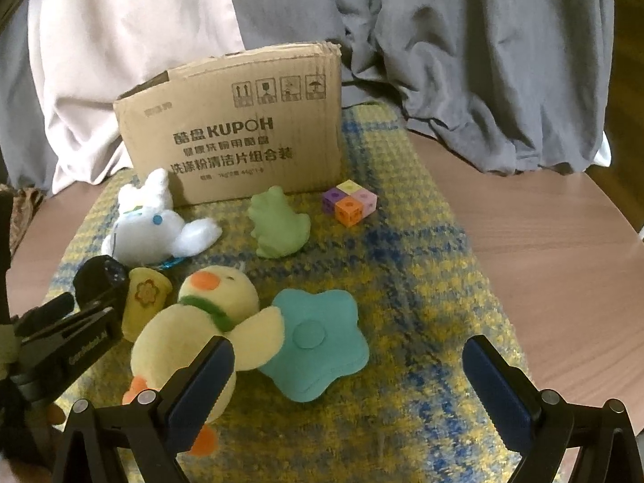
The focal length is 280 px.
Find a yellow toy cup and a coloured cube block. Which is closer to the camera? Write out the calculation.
Yellow toy cup: pixel (149, 289), depth ≈ 17.8 cm
Coloured cube block: pixel (349, 210), depth ≈ 25.4 cm
Depths: 17.8 < 25.4
Closer: yellow toy cup
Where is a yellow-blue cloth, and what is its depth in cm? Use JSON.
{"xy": [400, 447], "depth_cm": 13.9}
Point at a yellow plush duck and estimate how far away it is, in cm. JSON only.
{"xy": [217, 299], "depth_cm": 15.6}
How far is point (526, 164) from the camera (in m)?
0.32
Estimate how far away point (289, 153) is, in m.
0.25
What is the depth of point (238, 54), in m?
0.27
